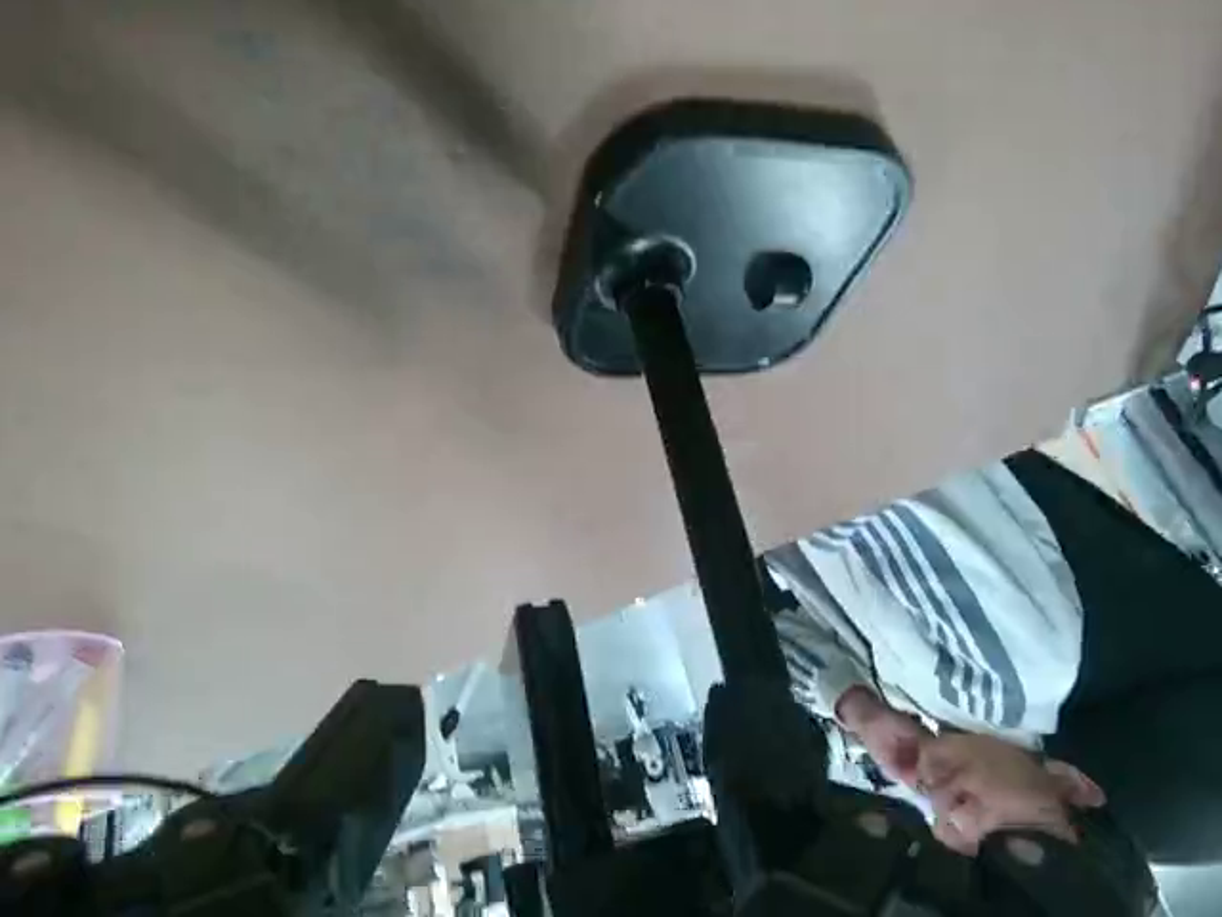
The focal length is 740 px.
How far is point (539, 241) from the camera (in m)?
0.268
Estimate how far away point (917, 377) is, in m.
0.435
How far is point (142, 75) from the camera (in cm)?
18.6
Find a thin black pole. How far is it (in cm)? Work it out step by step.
Pixel: (718, 543)
Edges: (676, 490), (727, 475)
Apparent size = √((727 − 676)² + (490 − 475)²) = 53 px
Actual size ≈ 1.7 cm
Depth = focal length × actual size / apparent size = 740 × 1.7 / 53 = 23.7 cm
